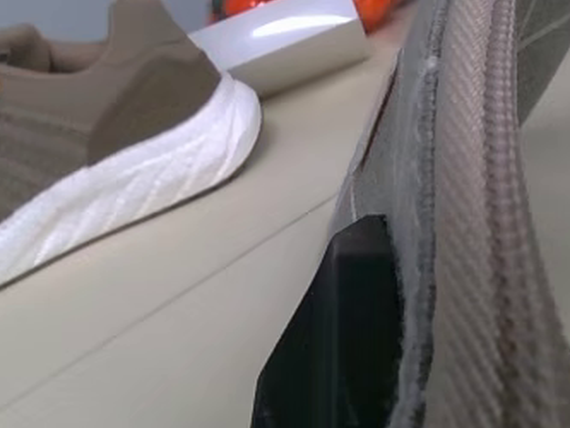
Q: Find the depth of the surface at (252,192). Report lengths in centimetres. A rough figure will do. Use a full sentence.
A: As far as I can tell, the surface at (252,192) is 35 centimetres from the camera.
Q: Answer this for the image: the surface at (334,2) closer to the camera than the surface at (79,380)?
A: no
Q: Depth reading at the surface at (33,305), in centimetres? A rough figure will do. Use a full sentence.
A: The distance between the lens and the surface at (33,305) is 33 centimetres.
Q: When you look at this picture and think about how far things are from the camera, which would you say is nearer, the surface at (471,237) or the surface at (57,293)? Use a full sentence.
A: The nearer to the camera, of the surface at (471,237) and the surface at (57,293), is the surface at (471,237).
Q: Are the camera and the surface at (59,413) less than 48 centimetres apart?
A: yes
